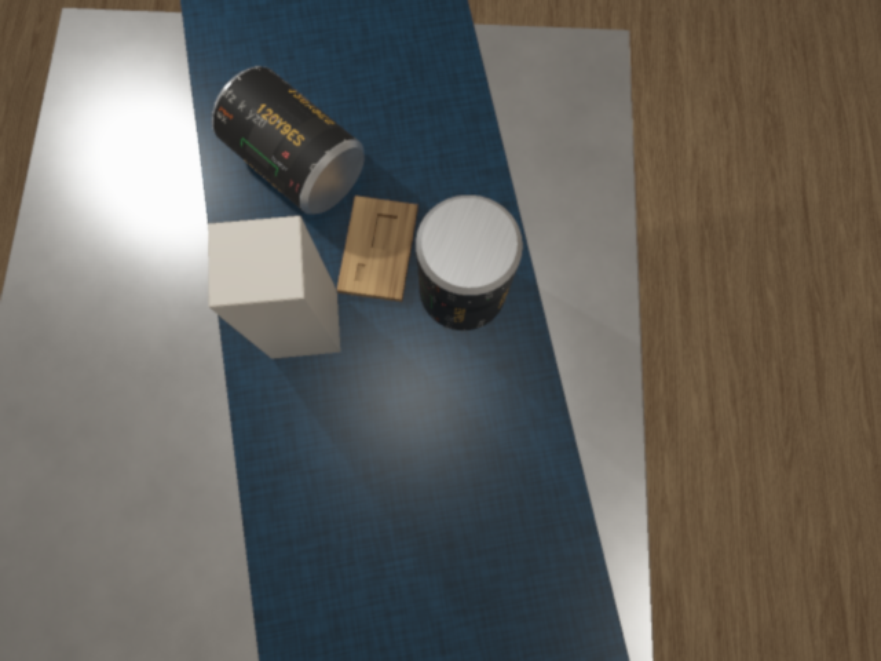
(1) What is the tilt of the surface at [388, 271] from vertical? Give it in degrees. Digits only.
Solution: 90
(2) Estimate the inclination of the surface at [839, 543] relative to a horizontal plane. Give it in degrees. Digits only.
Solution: 0
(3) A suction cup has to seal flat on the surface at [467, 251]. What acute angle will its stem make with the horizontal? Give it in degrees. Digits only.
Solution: 90
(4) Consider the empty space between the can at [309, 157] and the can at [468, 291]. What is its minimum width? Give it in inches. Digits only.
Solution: 4
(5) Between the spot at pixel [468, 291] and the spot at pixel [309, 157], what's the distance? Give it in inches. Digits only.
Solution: 7
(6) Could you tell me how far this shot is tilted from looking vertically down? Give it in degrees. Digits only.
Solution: 14
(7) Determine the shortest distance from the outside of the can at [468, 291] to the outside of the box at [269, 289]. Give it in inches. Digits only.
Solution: 3
